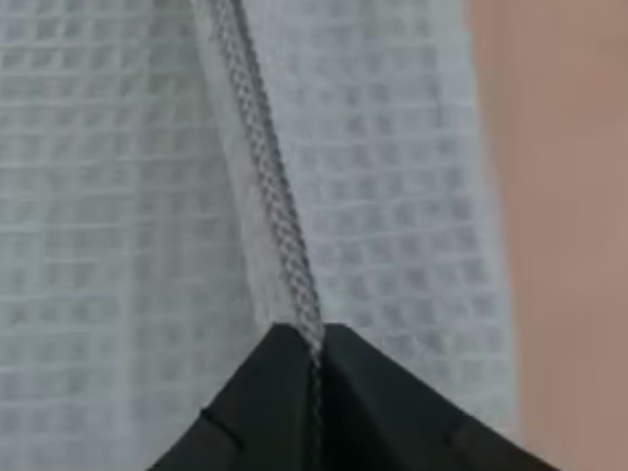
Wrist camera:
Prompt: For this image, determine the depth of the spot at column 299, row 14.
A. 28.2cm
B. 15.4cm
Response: B

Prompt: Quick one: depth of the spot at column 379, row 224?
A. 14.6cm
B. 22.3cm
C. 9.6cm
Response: A

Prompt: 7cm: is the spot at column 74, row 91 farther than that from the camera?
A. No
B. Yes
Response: B

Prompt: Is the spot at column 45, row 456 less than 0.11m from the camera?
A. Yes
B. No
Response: B

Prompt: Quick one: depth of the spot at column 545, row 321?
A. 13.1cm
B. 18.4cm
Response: B

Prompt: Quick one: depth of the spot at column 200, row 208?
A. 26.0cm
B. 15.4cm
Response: B

